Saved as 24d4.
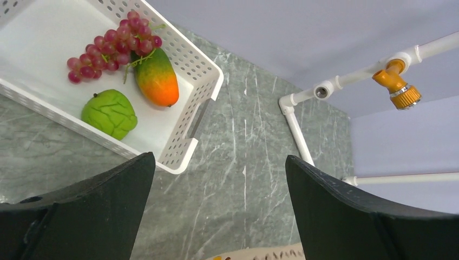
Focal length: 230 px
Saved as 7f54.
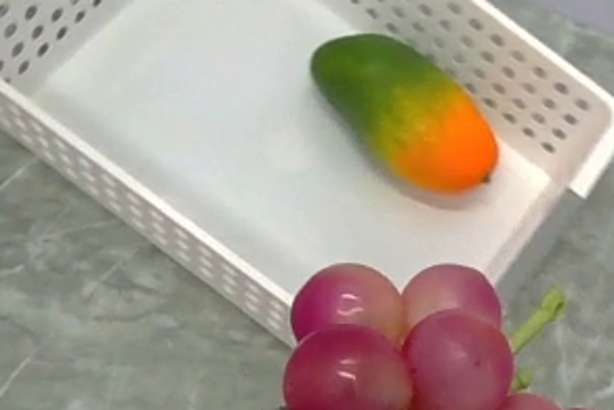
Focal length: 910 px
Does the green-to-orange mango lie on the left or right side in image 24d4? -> left
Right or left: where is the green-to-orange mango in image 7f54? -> right
